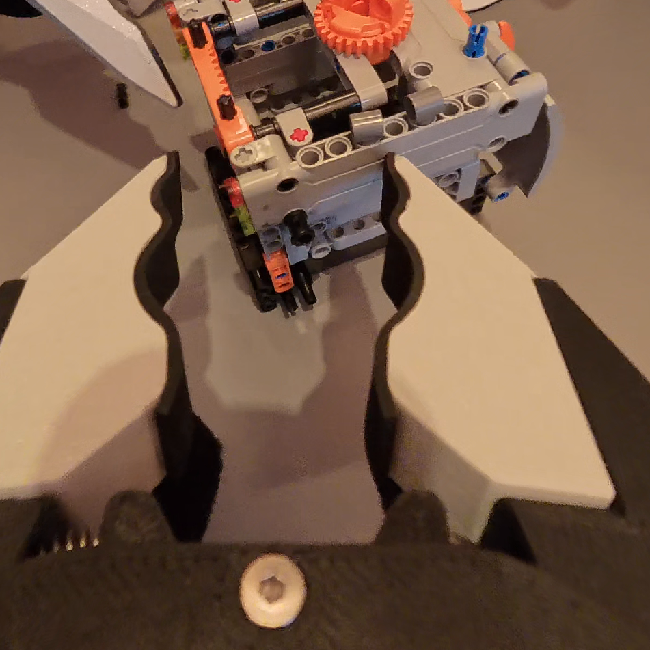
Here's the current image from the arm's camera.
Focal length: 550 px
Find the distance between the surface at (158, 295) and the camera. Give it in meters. 0.103
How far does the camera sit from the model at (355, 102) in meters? 0.141
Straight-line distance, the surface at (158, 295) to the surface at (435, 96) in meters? 0.086
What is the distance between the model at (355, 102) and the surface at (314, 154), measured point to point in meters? 0.020
